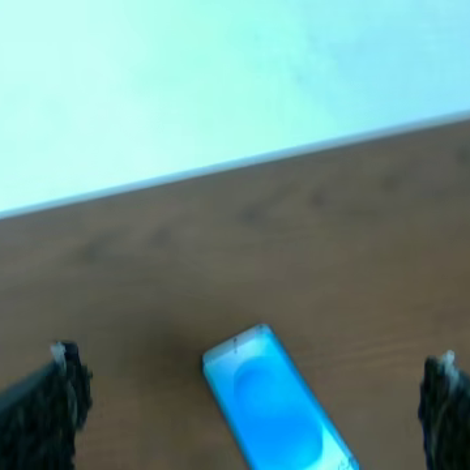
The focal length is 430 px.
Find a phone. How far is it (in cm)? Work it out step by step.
Pixel: (278, 423)
Endpoints: (236, 439), (311, 391)
Span in the image = sqrt((311 - 236)**2 + (439 - 391)**2) = 89 px
Real span ~ 7.6 cm
Distance from the camera = focal length * real span / span in the image = 430 * 7.6 / 89 = 36.7 cm
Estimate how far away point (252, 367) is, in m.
0.39
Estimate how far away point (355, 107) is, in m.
0.60
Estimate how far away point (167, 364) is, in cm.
39.9
